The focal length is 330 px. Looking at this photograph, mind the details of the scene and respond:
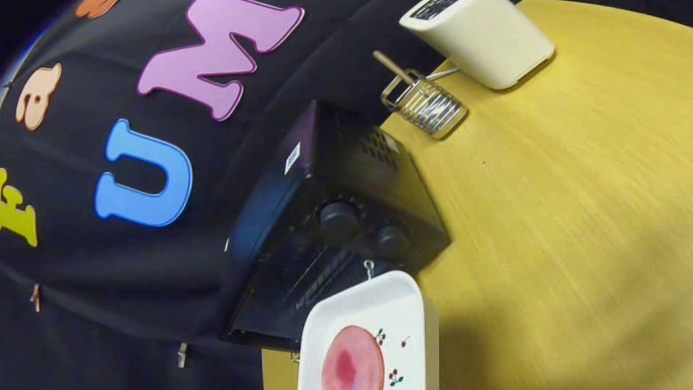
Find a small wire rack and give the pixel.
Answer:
(427,103)

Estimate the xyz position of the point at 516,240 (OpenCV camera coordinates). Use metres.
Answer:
(0.166, 0.047, 0.289)

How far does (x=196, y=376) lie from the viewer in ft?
2.629

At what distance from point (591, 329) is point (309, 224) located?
27.2cm

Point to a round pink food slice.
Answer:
[353, 378]

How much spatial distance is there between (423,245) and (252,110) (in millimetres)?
614

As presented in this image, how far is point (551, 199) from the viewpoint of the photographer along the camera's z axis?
0.275m

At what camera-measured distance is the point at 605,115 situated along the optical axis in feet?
0.839

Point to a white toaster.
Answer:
(479, 32)

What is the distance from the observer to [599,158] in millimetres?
245

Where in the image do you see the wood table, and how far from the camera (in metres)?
[663,225], 0.166 metres

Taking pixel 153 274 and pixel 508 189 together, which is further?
pixel 153 274

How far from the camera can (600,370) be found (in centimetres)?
15.8

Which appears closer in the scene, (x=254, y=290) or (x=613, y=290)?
(x=613, y=290)

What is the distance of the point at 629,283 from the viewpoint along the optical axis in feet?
0.568

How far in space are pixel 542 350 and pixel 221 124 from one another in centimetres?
83.1

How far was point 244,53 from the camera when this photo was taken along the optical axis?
0.692 m

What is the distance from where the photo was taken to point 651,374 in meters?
0.120

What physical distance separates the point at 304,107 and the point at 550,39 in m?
0.559

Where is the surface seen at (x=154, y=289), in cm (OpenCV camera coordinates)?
(-68.9, 30.8, 95.8)
